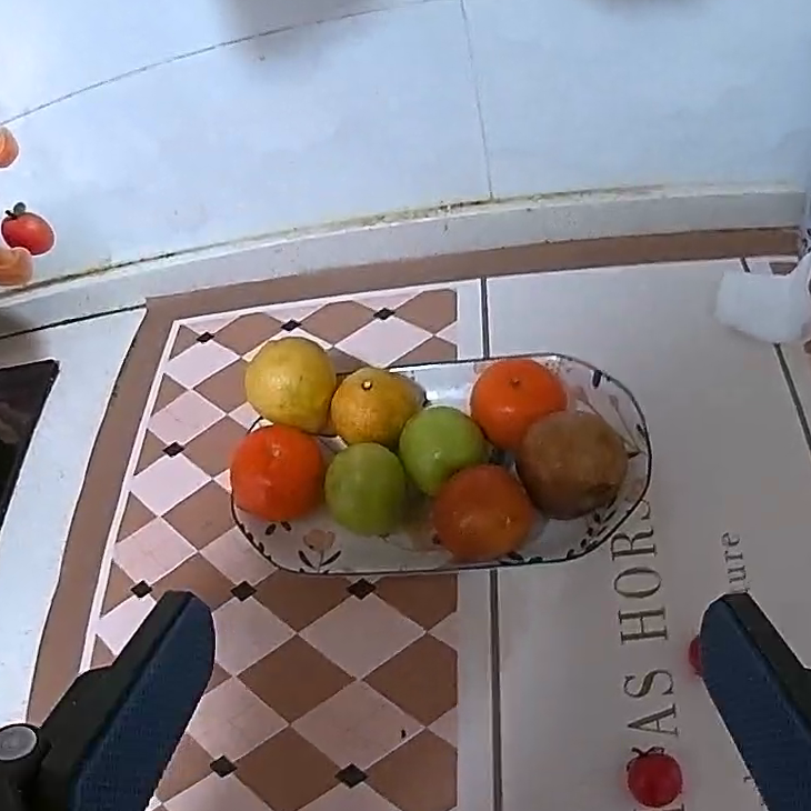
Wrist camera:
1. If I crop a thin strip at a time from the right side, which of the brown kiwi or the yellow-orange citrus stays in the picture longer?
the yellow-orange citrus
2. A vertical partition drawn in the image halfway between the brown kiwi and the yellow lemon splits the picture in two. Which part holds the brown kiwi: left or right?
right
